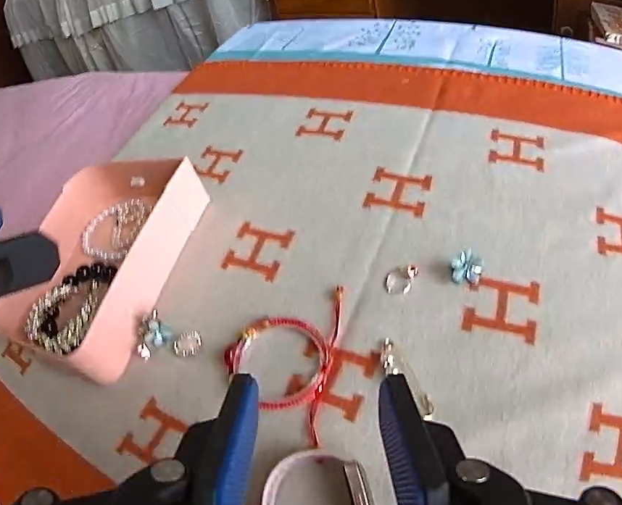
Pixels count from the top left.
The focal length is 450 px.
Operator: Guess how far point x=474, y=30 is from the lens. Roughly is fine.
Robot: Approximately 467 mm.
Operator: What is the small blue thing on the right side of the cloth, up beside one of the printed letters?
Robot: It is a small blue flower-shaped ornament.
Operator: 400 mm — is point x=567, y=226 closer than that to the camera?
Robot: Yep.
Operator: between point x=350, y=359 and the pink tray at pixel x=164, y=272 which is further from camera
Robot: The pink tray at pixel x=164, y=272.
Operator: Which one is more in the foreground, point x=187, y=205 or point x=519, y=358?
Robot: Point x=519, y=358.
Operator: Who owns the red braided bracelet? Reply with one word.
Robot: Unknown
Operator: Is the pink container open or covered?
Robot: Open at the top
